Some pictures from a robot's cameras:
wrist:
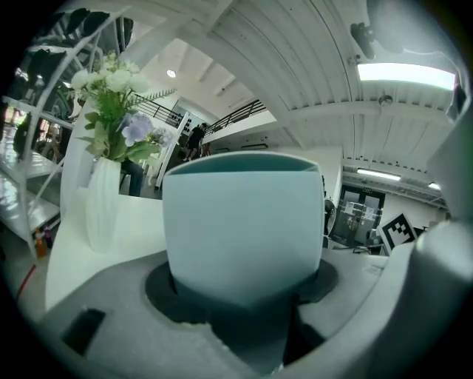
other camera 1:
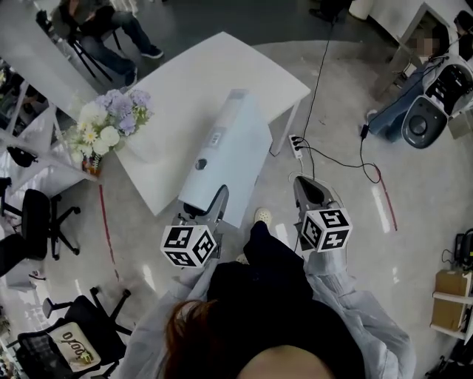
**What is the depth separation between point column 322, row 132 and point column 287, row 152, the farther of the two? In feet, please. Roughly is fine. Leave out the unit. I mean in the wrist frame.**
4

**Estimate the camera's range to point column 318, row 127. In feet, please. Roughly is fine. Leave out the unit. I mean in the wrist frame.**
6

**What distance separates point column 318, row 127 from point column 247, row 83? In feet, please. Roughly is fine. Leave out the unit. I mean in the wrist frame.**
6

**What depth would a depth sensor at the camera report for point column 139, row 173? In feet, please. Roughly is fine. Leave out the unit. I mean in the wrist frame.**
4

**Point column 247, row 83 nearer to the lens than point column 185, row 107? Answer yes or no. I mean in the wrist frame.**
Yes.

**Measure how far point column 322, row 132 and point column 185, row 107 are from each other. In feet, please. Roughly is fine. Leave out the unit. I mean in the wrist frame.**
26

